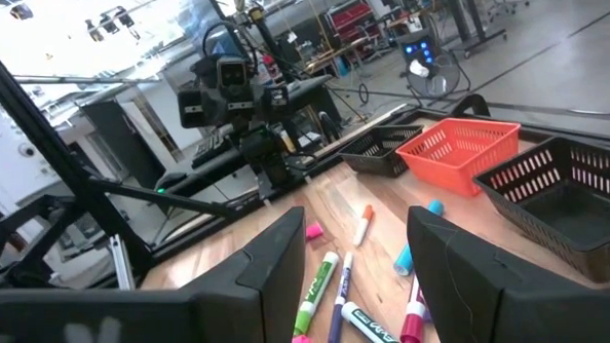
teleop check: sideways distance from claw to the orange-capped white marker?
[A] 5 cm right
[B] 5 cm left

[A] 5 cm right

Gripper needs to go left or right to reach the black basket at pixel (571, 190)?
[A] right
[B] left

[A] right

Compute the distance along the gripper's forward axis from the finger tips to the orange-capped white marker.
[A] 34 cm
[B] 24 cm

[A] 34 cm

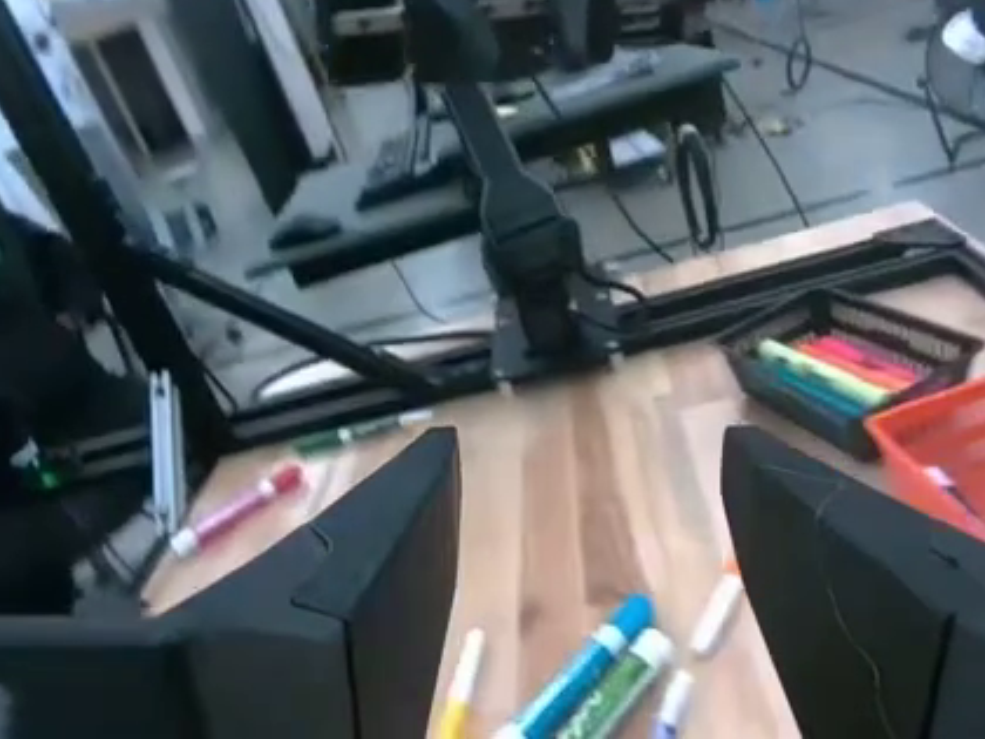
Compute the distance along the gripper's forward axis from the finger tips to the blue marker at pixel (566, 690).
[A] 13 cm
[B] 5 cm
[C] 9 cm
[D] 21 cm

[D] 21 cm

